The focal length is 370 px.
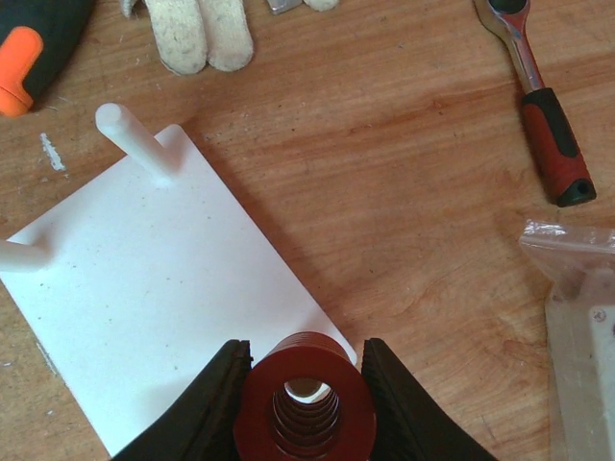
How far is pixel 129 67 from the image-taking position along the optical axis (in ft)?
0.74

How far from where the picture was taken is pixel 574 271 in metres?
0.18

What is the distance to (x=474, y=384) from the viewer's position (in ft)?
0.63

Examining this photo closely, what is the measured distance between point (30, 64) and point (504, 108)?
0.27m

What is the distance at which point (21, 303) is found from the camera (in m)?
0.19

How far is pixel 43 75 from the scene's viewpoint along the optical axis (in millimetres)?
206

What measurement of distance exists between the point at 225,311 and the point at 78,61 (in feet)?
0.59

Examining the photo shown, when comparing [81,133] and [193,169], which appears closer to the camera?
[193,169]

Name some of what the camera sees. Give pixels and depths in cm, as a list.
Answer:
- plate (173, 279): 18.8 cm
- peg (135, 139): 15.7 cm
- spring (289, 370): 8.1 cm

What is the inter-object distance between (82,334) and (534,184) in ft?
0.84

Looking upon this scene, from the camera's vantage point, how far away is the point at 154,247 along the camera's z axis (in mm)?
191

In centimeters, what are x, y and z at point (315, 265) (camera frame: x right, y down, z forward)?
(0.6, 2.0, 20.4)

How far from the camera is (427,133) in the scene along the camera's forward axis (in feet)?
0.72

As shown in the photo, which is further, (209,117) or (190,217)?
(209,117)

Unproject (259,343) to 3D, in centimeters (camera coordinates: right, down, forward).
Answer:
(-2.2, 5.6, 18.2)

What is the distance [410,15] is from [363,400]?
0.24 metres

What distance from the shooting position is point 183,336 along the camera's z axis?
18.3 cm

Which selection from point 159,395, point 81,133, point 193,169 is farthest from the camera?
point 81,133
